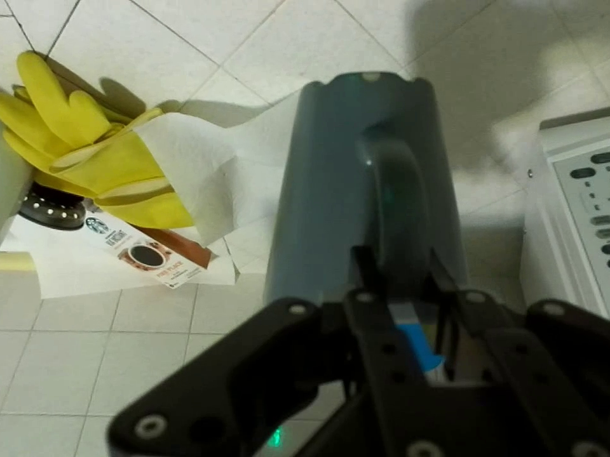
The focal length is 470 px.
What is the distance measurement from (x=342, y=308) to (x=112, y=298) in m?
0.631

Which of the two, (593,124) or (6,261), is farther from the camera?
(6,261)

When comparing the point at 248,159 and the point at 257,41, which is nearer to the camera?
the point at 257,41

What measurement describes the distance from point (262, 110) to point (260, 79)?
3.5 centimetres

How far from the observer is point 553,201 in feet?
1.316

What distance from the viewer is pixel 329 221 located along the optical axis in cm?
18.4

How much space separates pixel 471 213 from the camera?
562mm

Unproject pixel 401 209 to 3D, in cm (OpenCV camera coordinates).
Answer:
(3.1, -0.6, 15.0)

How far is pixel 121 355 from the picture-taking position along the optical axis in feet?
2.079

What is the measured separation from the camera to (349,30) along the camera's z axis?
368mm

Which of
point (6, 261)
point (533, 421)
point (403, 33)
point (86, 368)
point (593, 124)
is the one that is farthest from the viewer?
point (6, 261)

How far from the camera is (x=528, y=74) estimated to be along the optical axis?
396 mm

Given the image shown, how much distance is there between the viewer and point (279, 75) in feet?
1.329

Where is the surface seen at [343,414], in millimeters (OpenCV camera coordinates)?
(7, 35, 89)

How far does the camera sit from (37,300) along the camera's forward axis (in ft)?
2.249

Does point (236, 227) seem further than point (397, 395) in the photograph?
Yes

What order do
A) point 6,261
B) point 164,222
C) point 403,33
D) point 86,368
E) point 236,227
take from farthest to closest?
1. point 6,261
2. point 86,368
3. point 236,227
4. point 164,222
5. point 403,33

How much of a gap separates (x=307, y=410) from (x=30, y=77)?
1.539 feet

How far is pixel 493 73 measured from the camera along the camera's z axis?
39.6cm

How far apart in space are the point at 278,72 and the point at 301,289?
0.896 ft

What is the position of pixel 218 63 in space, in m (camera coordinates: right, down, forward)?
(-0.074, -0.140, 0.398)

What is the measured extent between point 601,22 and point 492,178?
0.185 meters

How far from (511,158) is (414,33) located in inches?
7.40
